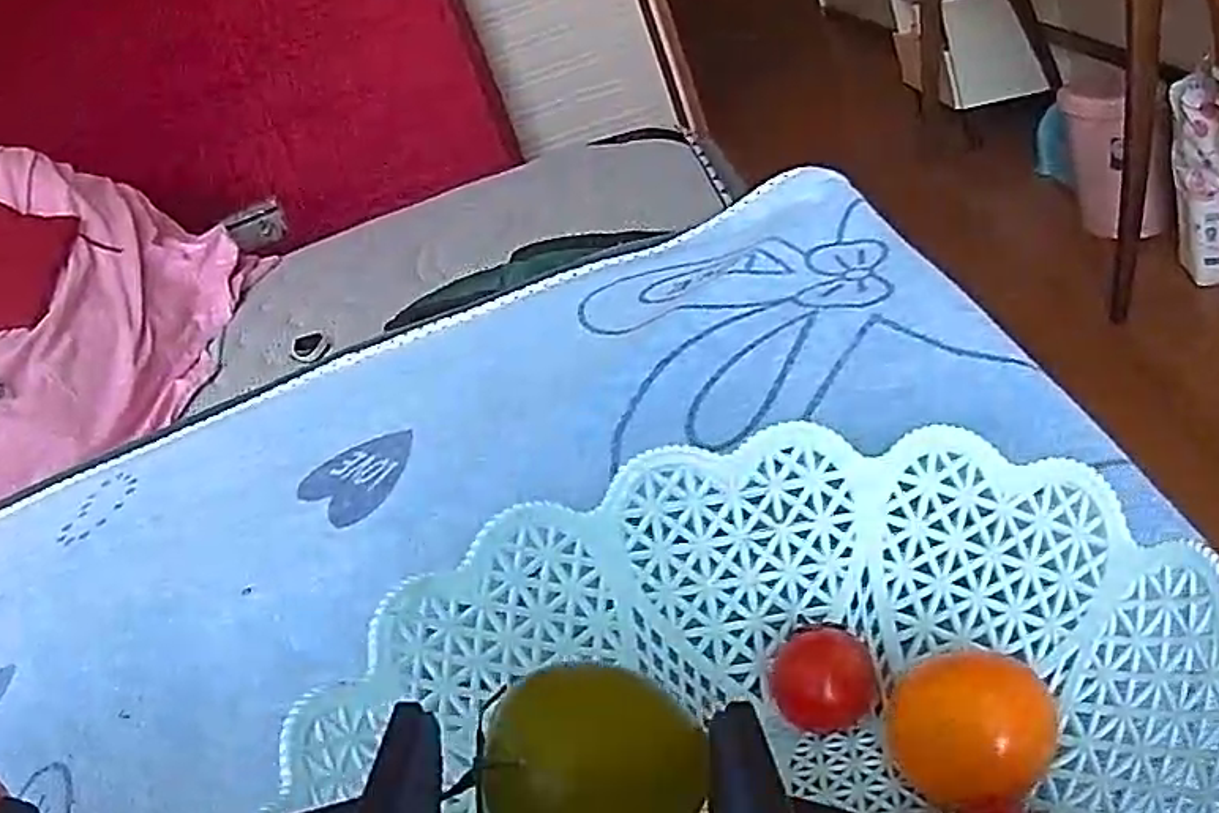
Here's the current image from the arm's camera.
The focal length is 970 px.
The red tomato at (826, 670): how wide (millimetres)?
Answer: roughly 27 millimetres
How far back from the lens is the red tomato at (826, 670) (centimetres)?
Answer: roughly 23.6 centimetres
